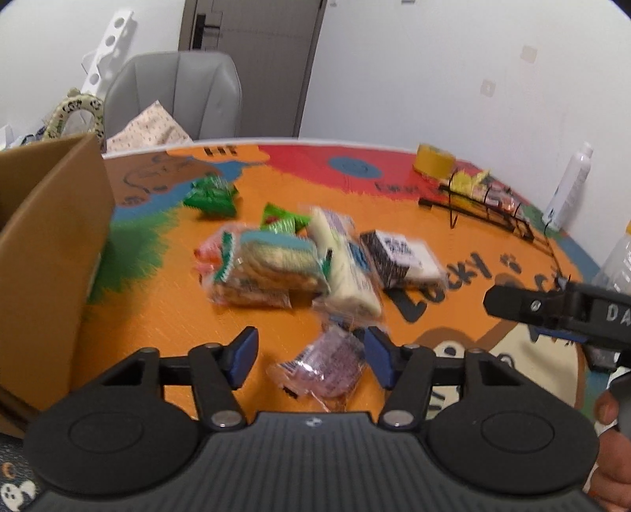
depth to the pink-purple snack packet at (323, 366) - 15.0 centimeters
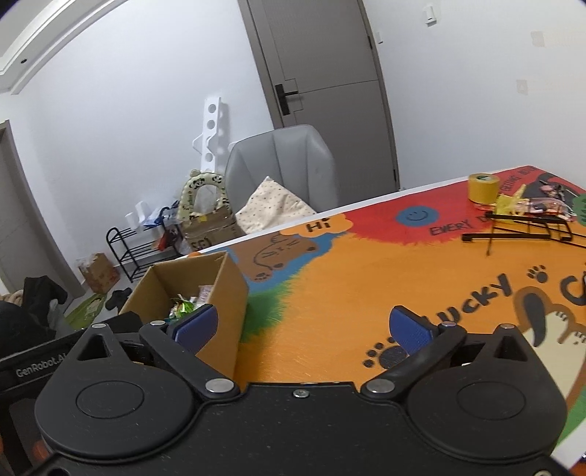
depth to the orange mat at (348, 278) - 42.9 centimeters
